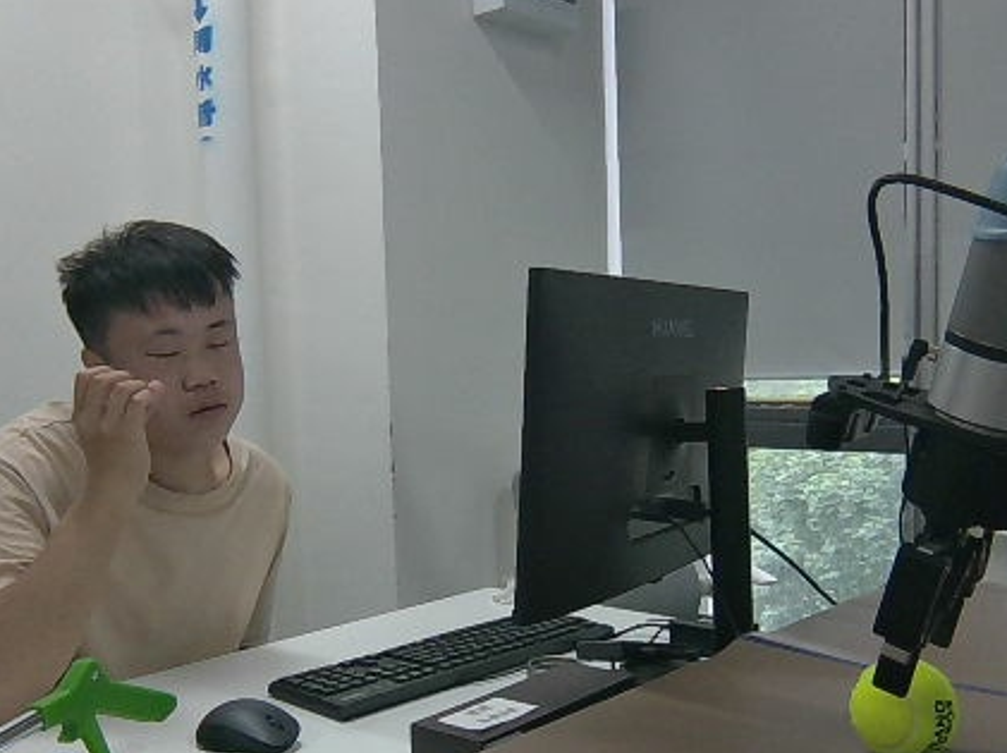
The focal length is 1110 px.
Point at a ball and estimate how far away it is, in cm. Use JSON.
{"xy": [910, 727], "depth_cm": 70.8}
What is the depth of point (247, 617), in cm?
149.4
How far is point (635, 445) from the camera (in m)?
1.106
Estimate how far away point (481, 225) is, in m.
2.525
